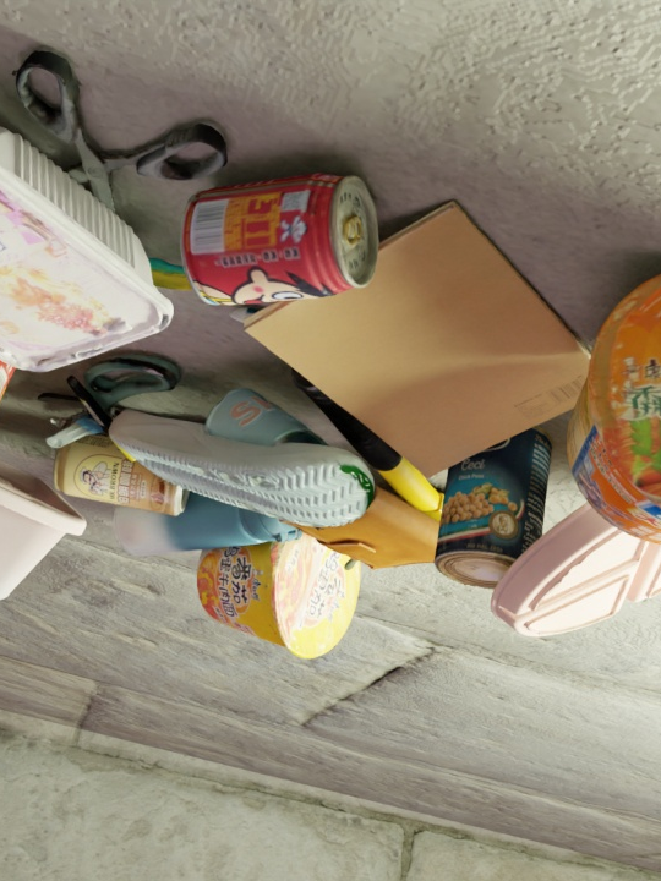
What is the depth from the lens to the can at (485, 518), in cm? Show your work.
Opposite edges: (511, 437), (490, 588)
True size parallel to the image plane ≈ 11.2 cm
Apparent size = √((511 − 490)² + (588 − 437)²) = 152 px
Focal length ≈ 1120 px
Distance = focal length × true size ÷ apparent size = 1120 × 11.2 ÷ 152 = 82.5 cm
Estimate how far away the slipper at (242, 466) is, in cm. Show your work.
Opposite edges: (109, 436), (374, 485)
True size parallel to the image plane ≈ 20.3 cm
Apparent size = √((374 − 109)² + (485 − 436)²) = 269 px
Distance = focal length × true size ÷ apparent size = 1120 × 20.3 ÷ 269 = 84.5 cm
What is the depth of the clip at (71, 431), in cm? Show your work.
Opposite edges: (46, 444), (101, 426)
True size parallel to the image plane ≈ 4.9 cm
Apparent size = √((101 − 46)² + (444 − 426)²) = 58 px
Distance = focal length × true size ÷ apparent size = 1120 × 4.9 ÷ 58 = 94.6 cm
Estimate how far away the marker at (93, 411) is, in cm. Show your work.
Opposite edges: (68, 376), (110, 428)
True size parallel to the image plane ≈ 5.5 cm
Apparent size = √((110 − 68)² + (428 − 376)²) = 67 px
Distance = focal length × true size ÷ apparent size = 1120 × 5.5 ÷ 67 = 91.9 cm
